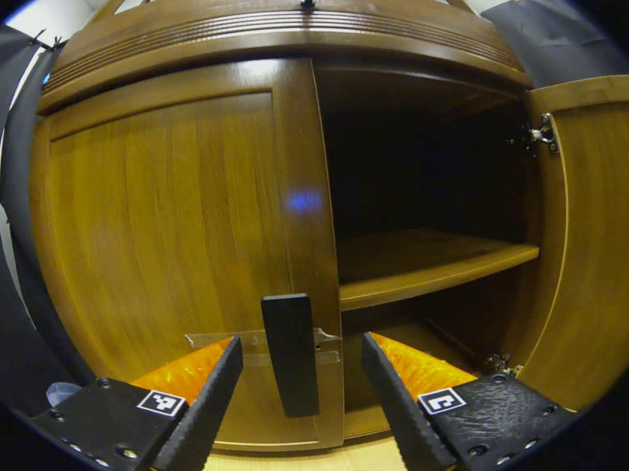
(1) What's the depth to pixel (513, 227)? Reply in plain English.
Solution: The distance from the camera to pixel (513, 227) is 26.2 cm.
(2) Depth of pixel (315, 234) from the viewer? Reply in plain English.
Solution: In this image, the depth of pixel (315, 234) is roughly 17.8 cm.
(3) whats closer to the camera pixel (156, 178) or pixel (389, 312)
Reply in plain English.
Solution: Weighing pixel (156, 178) against pixel (389, 312) for camera distance, the nearer is pixel (156, 178).
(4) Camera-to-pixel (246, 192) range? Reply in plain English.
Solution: Pixel (246, 192) lies at roughly 16.5 cm from the camera.
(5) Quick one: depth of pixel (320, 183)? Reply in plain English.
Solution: Pixel (320, 183) lies at roughly 17.4 cm from the camera.
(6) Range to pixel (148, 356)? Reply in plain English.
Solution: Looking through the camera, pixel (148, 356) is about 16.7 cm away.
